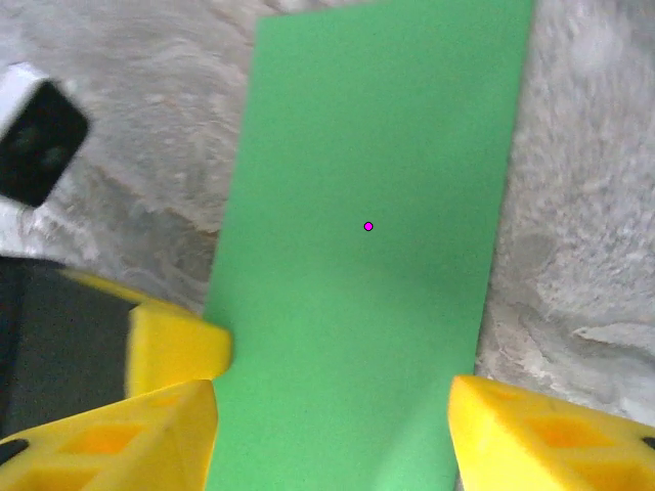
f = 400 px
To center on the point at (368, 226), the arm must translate right.
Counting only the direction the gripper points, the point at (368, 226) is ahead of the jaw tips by 59 millimeters.
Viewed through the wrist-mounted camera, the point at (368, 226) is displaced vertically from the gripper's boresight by 19 millimeters up.
